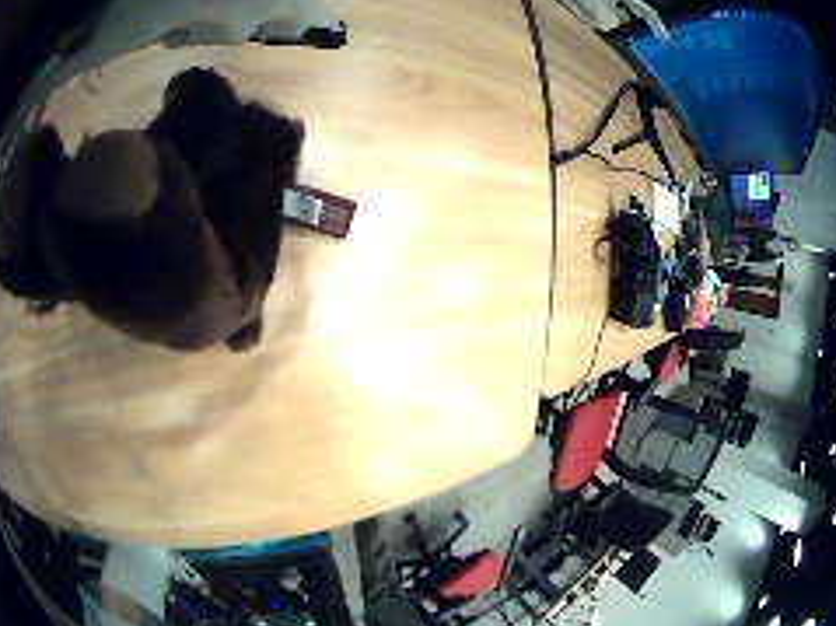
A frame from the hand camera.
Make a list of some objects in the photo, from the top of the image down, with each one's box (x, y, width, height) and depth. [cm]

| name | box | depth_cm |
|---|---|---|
| brown chocolate bar | [283, 185, 74, 53] | 14.7 |
| black bag | [609, 199, 52, 130] | 35.0 |
| red chair | [654, 339, 32, 46] | 140.6 |
| red chair | [549, 388, 77, 109] | 94.9 |

